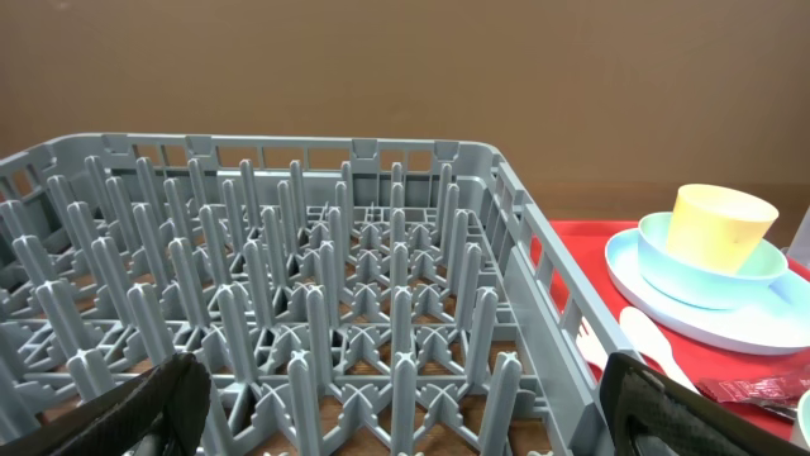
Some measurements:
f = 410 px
Does the part of the pale blue bowl at pixel (706, 289) fall inside the left half of the frame? Answer: No.
After a left-right mirror of this image, would the part of the pale blue bowl at pixel (706, 289) sit in the left or right half? Answer: Left.
